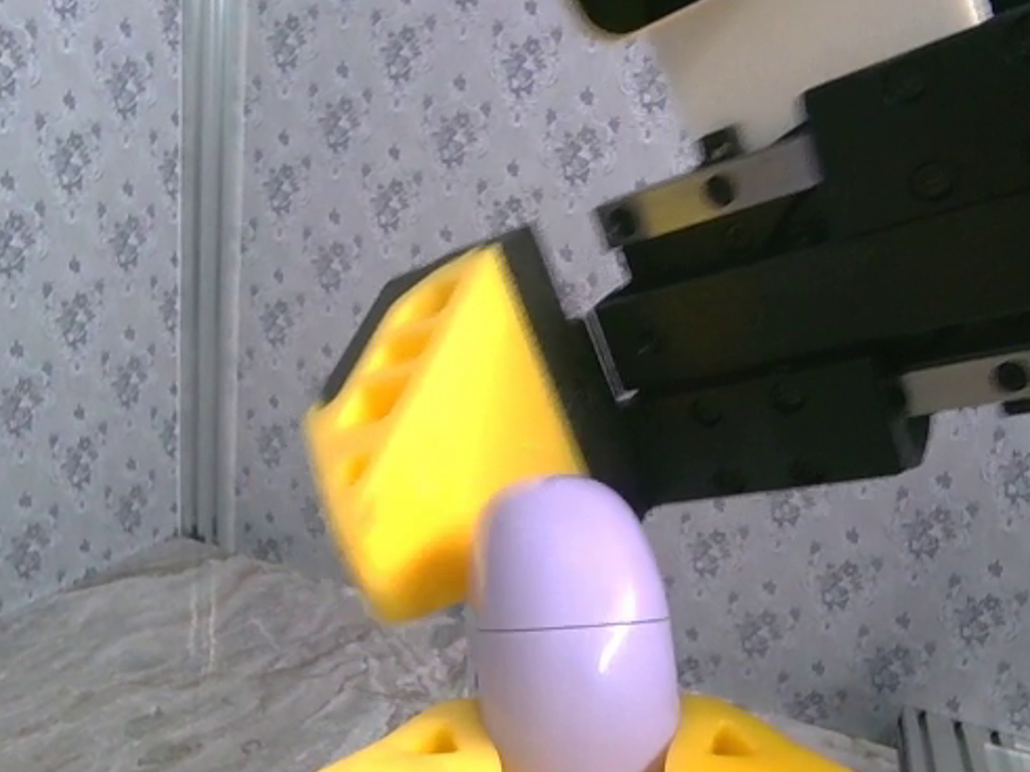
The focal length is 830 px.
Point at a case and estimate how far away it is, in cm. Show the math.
Location: (565, 680)
Edge pixels: (482, 699), (676, 680)
Apparent size = √((676 - 482)² + (699 - 680)²) = 195 px
Real size ≈ 1.9 cm
Depth = focal length · real size / apparent size = 830 · 1.9 / 195 = 8.1 cm
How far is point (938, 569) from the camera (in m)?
0.69
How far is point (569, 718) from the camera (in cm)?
7.6
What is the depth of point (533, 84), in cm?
69.5
